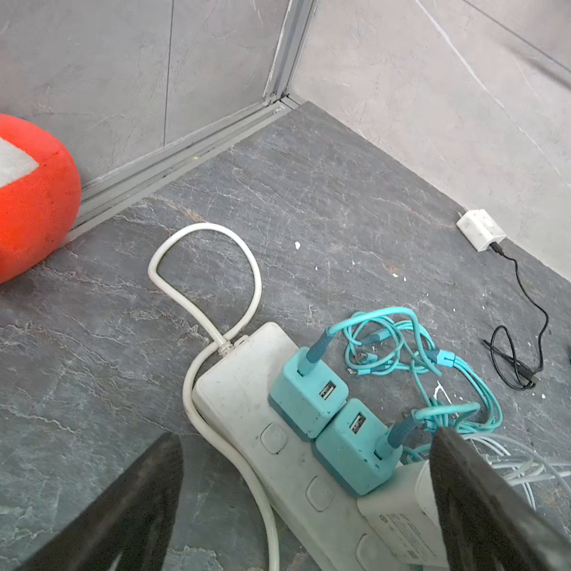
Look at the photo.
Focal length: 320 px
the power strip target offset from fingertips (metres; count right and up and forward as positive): (0.004, -0.120, 0.054)
